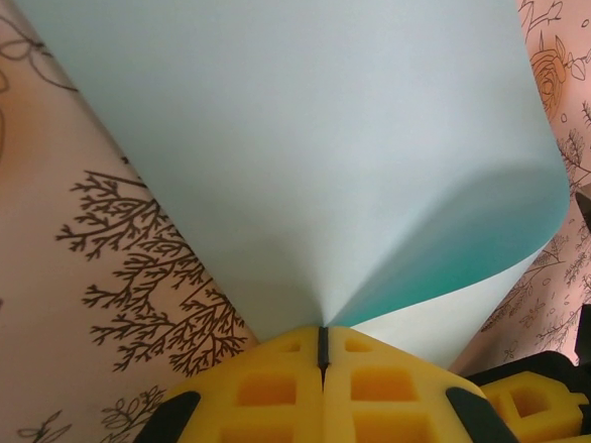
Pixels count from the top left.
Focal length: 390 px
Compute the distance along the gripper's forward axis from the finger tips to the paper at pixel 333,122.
Around 9mm to go.
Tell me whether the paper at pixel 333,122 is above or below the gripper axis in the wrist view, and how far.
Go 51mm up.
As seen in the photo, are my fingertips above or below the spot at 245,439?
In the photo, the fingertips are above the spot at 245,439.
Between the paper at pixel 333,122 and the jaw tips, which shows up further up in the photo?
In the photo, the paper at pixel 333,122 appears further up.
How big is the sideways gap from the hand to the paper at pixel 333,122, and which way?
Best guess: 2mm to the right.
